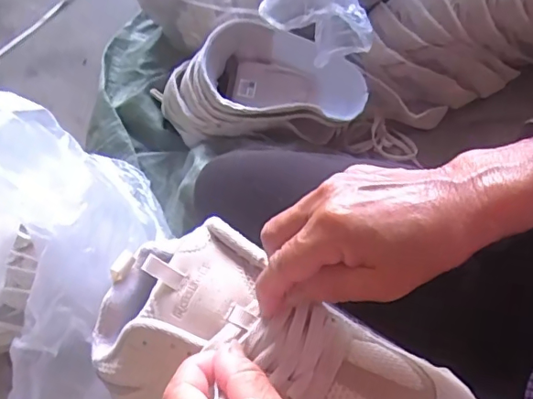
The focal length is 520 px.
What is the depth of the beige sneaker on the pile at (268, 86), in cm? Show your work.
Edges: (151, 91), (367, 87)
Physical size: about 31.6 cm
Apparent size = sqrt((367 - 151)^2 + (91 - 87)^2) = 216 px
Depth = focal length * physical size / apparent size = 520 * 31.6 / 216 = 76.1 cm
